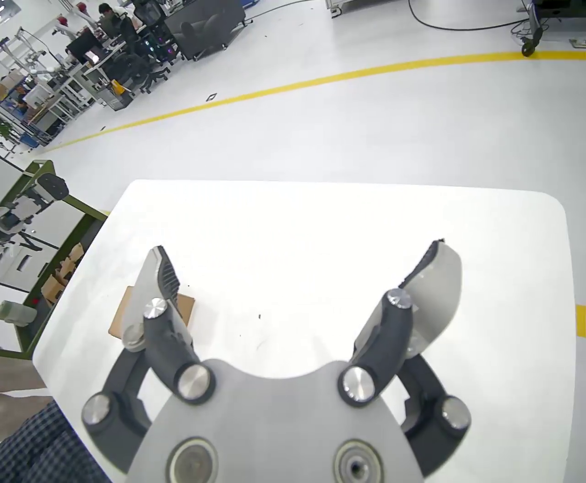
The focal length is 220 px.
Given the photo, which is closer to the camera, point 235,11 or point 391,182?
point 391,182

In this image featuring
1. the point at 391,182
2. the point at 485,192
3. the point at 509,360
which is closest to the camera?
the point at 509,360

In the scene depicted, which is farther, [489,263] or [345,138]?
[345,138]

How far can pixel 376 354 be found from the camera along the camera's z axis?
0.07 m

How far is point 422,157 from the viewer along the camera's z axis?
1025 mm

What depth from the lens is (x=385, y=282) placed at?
28.7 cm

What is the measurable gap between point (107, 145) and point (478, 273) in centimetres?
361.2

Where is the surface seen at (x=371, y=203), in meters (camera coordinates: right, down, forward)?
(0.136, -0.048, 0.346)

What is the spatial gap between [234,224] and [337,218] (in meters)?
0.21

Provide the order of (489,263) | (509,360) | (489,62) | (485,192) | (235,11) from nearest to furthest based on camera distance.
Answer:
(509,360) < (489,263) < (485,192) < (489,62) < (235,11)

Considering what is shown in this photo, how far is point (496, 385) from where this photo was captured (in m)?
0.20

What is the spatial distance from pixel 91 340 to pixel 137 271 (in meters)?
0.18

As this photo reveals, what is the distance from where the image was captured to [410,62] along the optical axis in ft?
4.61

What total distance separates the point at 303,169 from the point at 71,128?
505.8cm

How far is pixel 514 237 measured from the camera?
247 mm

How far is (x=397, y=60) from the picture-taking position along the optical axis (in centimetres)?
146.7

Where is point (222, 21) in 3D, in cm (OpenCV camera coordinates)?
(-73.9, -248.8, 239.1)

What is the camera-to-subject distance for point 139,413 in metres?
0.07

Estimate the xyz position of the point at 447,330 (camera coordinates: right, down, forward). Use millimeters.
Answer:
(186, 111, 237)

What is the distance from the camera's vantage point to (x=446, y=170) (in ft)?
3.09

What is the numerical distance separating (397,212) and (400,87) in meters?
1.46

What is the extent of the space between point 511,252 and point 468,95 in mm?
1361

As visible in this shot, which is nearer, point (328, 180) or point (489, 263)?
point (489, 263)
